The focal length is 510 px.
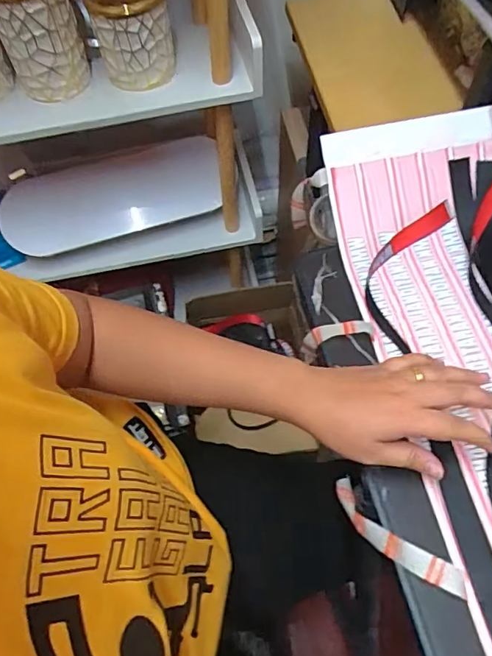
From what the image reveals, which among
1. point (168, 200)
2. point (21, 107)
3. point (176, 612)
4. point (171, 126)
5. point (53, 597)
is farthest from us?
point (168, 200)

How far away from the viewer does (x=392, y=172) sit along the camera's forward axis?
1.820ft

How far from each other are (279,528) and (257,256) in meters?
0.761

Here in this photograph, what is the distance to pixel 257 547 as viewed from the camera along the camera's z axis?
69.2 centimetres

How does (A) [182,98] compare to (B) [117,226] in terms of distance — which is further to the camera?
(B) [117,226]

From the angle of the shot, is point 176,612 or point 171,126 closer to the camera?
point 176,612

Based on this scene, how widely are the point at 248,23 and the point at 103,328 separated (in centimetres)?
38.1

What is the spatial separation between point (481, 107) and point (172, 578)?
54.4 centimetres

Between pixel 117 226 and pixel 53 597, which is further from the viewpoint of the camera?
pixel 117 226

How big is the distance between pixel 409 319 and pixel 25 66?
0.541 metres

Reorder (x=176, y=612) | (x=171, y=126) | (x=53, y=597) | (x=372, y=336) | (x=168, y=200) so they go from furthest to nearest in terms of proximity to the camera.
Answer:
(x=168, y=200), (x=171, y=126), (x=372, y=336), (x=176, y=612), (x=53, y=597)

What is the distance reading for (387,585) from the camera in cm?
91.3

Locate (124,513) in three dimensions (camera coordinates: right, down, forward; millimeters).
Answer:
(-69, 105, 292)

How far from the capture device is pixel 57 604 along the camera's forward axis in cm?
25.0

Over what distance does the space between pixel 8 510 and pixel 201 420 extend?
2.489ft

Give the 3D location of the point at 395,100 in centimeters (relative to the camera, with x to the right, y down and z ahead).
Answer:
(22.4, -34.2, 75.2)

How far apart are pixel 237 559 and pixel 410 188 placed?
517 mm

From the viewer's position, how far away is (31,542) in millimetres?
244

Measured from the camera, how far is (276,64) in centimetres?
86.4

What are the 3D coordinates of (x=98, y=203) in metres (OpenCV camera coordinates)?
(-0.325, -0.275, 1.093)

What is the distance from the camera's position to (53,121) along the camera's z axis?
653 mm

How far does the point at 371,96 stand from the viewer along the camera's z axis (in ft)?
2.441

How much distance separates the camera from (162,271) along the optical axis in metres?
1.183
